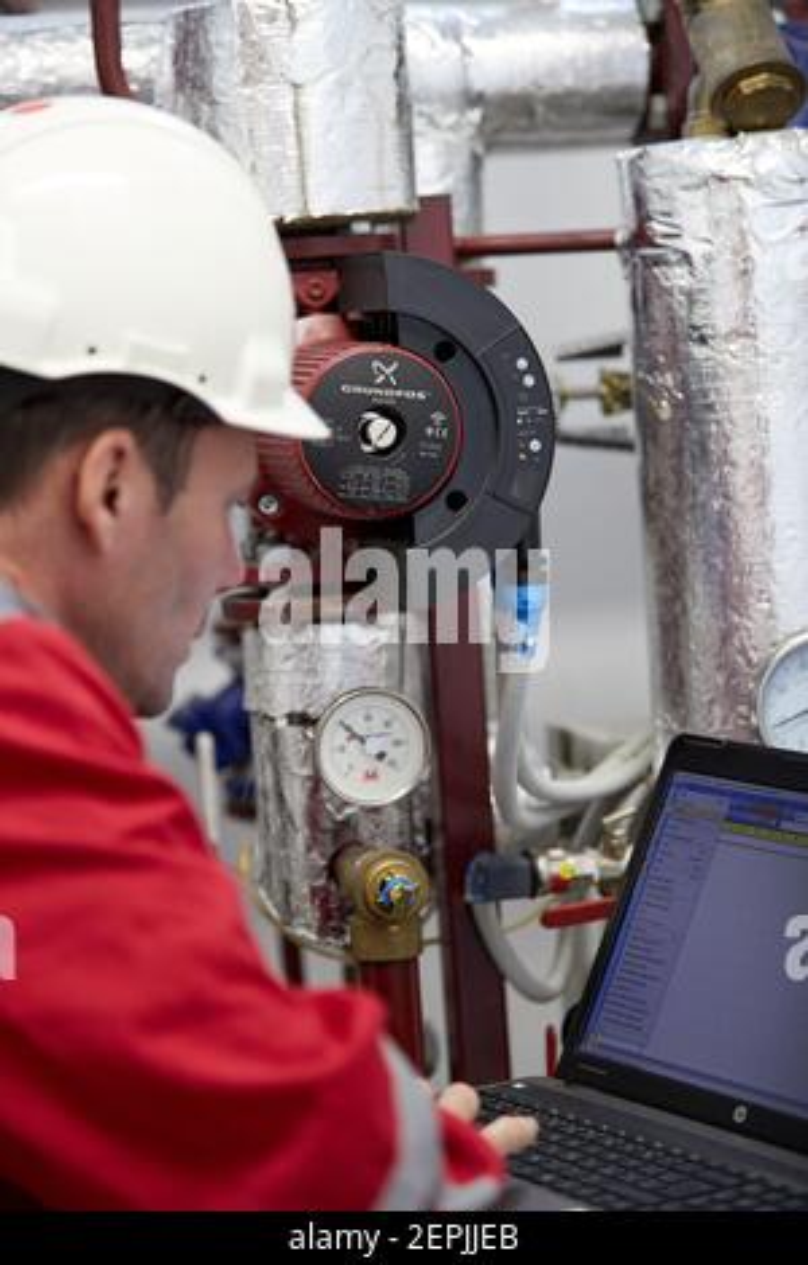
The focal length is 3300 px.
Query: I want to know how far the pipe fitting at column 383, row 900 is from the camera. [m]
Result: About 2.80 m from the camera.
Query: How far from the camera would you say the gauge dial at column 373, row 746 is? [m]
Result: The depth is 2.84 m.
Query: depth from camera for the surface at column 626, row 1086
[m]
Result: 2.47 m or so.
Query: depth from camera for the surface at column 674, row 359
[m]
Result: 2.81 m from the camera.
